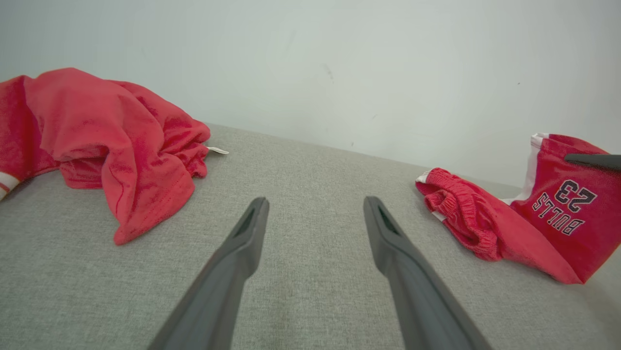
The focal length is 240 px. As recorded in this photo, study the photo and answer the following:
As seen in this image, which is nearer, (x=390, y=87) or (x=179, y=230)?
(x=179, y=230)

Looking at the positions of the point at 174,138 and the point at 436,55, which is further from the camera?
the point at 436,55

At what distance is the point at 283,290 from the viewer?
0.17m

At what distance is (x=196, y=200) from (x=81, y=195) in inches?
3.71

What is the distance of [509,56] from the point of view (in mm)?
614

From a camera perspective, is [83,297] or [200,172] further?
[200,172]

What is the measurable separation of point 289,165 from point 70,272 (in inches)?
8.50

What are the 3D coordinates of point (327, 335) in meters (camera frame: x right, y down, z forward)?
(0.011, 0.108, 0.152)

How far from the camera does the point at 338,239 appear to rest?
219 mm

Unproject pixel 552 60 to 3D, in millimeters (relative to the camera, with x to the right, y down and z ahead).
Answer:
(678, -303, 634)

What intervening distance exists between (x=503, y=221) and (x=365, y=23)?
484mm

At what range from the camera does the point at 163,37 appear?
0.50 metres

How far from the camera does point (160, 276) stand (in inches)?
6.21

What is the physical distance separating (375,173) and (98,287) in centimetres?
31.3

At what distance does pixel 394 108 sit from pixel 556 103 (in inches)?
21.31

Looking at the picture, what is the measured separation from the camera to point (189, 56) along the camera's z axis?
52.7cm

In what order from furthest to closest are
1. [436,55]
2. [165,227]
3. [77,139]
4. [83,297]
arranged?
[436,55] → [165,227] → [77,139] → [83,297]

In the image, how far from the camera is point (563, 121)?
0.75 metres

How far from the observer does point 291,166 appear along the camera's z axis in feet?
1.00

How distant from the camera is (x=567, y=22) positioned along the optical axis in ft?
1.90

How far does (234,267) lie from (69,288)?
147 millimetres

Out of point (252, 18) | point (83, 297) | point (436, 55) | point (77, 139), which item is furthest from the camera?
point (436, 55)

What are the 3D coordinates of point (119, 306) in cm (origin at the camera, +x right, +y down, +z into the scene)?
(-11.5, 8.2, 13.7)
